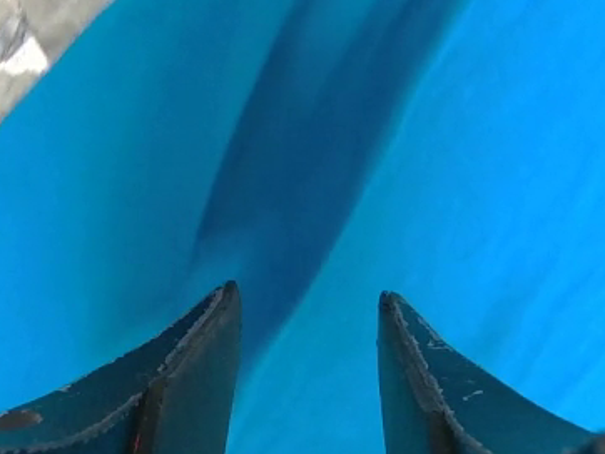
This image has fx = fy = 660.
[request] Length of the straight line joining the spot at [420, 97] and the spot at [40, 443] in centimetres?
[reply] about 14 centimeters
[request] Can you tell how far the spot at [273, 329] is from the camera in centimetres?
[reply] about 19 centimeters
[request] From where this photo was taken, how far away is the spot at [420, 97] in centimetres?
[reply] about 18 centimeters
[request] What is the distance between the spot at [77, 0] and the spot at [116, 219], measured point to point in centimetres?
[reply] about 5 centimeters
